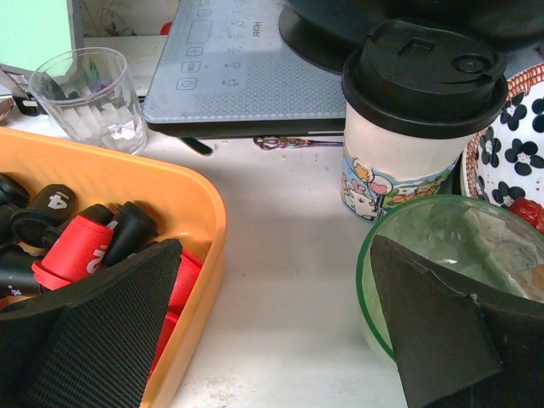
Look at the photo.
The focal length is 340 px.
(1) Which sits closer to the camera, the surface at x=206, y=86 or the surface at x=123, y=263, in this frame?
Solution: surface at x=123, y=263
